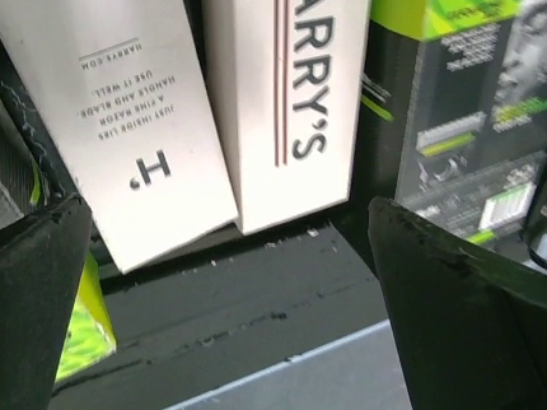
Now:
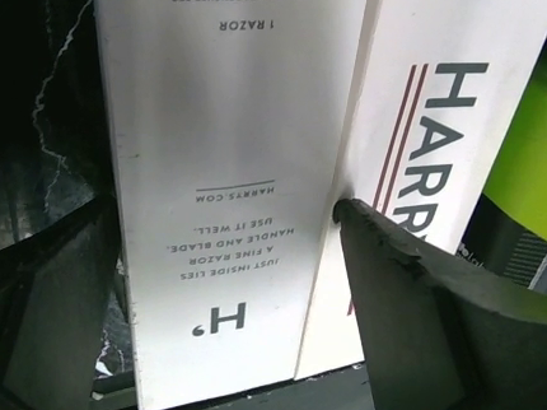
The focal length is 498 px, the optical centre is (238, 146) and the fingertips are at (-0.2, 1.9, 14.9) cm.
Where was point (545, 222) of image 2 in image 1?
[411, 22]
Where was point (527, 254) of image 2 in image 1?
[405, 57]
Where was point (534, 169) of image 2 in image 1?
out of view
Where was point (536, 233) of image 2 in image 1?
[407, 35]
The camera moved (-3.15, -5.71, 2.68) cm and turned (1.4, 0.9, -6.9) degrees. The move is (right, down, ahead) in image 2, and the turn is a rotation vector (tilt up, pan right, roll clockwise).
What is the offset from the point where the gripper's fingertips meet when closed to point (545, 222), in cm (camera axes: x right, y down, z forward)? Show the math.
Same point in image 1: (411, 22)
Lens distortion: small
Corrected for the turn = (411, 22) rotated by (-1.4, -0.9, 6.9) degrees = (414, 56)
Shift in y = 56 − 222 = -166 px
Pixels from centre = 56 − 146 = -90 px
Depth = (focal length × move down − pixels from centre × move ahead) ÷ shift = (498 × (-5.71) − (-90) × 2.68) ÷ (-166) = (-2843.58 − (-241.2)) ÷ (-166) = -2602.38 ÷ (-166) = 15.7 cm
Right of the camera = (x − centre x) × depth ÷ focal length = (545 − 238) × 15.7 ÷ 498 = 9.7 cm
Down from the camera = (y − centre y) × depth ÷ focal length = (222 − 146) × 15.7 ÷ 498 = 2.4 cm
Offset = (right, down, depth) − fingertips = (9.7, 2.4, 15.7) − (-0.2, 1.9, 14.9) = (9.9, 0.5, 0.8) cm
Would closing now pinch that exact spot? no
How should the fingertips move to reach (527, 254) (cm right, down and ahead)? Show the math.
Same point in image 1: (405, 57)
Lens distortion: small
Corrected for the turn = (405, 57) rotated by (-1.4, -0.9, 6.9) degrees = (404, 90)
Shift in y = 90 − 254 = -164 px
Pixels from centre = 90 − 146 = -56 px
Depth = (focal length × move down − pixels from centre × move ahead) ÷ shift = (498 × (-5.71) − (-56) × 2.68) ÷ (-164) = (-2843.58 − (-150.08)) ÷ (-164) = -2693.5 ÷ (-164) = 16.4 cm
Right of the camera = (x − centre x) × depth ÷ focal length = (527 − 238) × 16.4 ÷ 498 = 9.5 cm
Down from the camera = (y − centre y) × depth ÷ focal length = (254 − 146) × 16.4 ÷ 498 = 3.6 cm
Offset = (right, down, depth) − fingertips = (9.5, 3.6, 16.4) − (-0.2, 1.9, 14.9) = (9.7, 1.7, 1.5) cm
Would closing now pinch that exact spot? no
